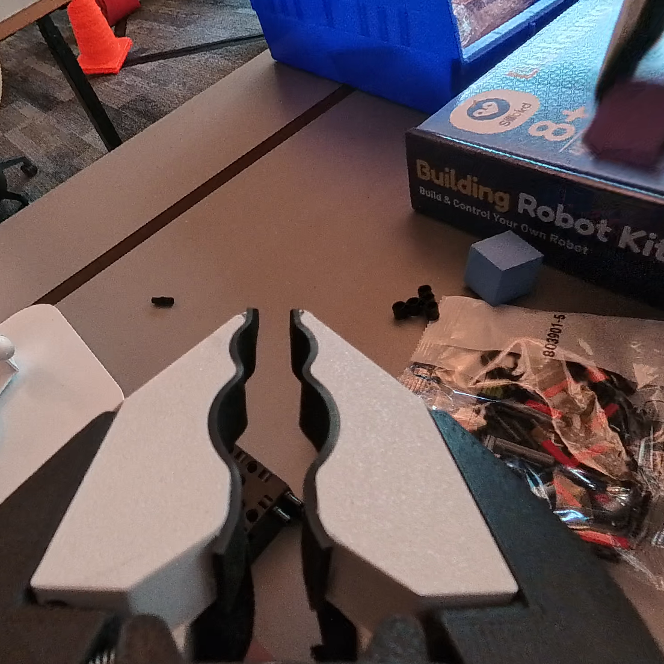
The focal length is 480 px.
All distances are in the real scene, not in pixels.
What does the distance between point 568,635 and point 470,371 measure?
0.633 feet

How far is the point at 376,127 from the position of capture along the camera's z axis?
16.70 inches

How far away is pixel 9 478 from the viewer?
25.5 cm

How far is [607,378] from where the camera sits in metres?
0.233

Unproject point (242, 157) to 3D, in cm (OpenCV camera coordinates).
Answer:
(-8.5, -15.3, 43.9)

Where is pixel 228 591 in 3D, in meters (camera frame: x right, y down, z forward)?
(-0.043, 0.105, 0.184)

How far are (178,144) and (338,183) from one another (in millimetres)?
201

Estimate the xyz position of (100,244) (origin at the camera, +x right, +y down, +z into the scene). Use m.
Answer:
(-0.200, -0.073, 0.397)

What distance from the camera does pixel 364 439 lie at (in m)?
0.088

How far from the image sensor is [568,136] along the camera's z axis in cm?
26.8

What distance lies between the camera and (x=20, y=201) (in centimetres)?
189.6

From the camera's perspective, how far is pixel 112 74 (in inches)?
111.44

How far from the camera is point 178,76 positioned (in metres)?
2.571

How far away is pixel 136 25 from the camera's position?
3299 millimetres
